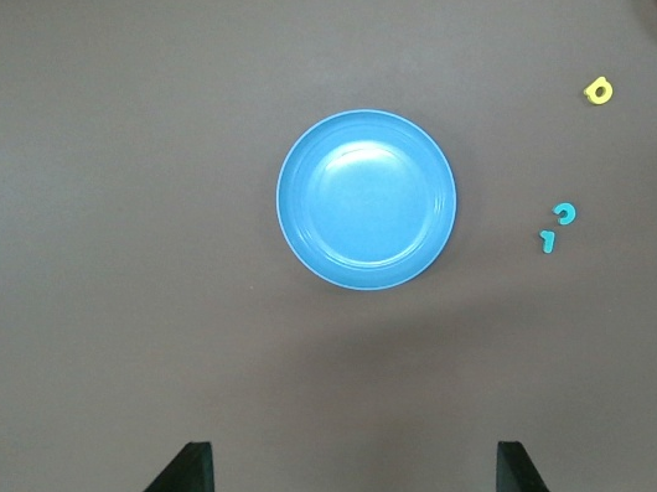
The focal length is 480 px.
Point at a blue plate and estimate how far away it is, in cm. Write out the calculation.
Location: (367, 200)
Edges: (366, 109), (366, 289)
Size in the image = 289 − 109 = 180 px
True size ≈ 19.7 cm
Distance from the camera = focal length × true size / size in the image = 480 × 19.7 / 180 = 52.5 cm
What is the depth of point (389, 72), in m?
0.519
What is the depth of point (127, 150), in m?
0.542
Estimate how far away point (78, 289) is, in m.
0.579
